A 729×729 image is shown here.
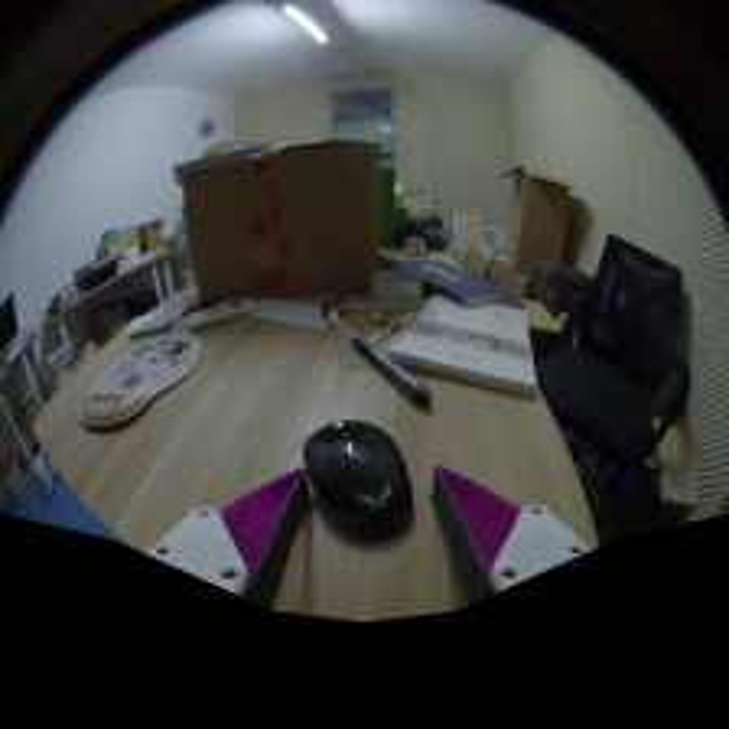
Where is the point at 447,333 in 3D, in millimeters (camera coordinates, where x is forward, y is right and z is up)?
(375, 112, 41)

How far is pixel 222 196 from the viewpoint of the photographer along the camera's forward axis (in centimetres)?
44.8

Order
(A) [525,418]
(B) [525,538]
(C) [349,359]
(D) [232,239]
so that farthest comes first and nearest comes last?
(D) [232,239]
(C) [349,359]
(A) [525,418]
(B) [525,538]

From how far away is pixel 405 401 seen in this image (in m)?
0.28

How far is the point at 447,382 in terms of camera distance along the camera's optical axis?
1.015 ft

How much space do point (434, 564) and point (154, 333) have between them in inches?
23.51

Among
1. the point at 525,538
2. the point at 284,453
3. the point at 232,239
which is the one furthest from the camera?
the point at 232,239

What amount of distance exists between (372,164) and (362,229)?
133 millimetres

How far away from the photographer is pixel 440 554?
14.7 centimetres

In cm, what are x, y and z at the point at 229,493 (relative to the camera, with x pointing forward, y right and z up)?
(18.6, -10.5, -10.0)

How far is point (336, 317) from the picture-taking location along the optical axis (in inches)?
18.16

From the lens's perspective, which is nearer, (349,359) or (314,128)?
(349,359)

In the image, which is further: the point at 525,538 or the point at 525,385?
the point at 525,385

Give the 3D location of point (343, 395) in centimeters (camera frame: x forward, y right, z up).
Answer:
(29.3, -2.2, -3.3)

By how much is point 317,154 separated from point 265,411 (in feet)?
1.50

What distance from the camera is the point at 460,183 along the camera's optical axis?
9.625ft

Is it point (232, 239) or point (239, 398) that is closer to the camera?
point (239, 398)

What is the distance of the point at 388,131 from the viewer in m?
2.73

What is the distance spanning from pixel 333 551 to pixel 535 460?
0.18 meters

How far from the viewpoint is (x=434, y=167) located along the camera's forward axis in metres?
2.90

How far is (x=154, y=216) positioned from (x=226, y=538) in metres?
3.44

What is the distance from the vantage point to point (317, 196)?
46.0cm

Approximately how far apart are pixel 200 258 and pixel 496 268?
7.761 ft
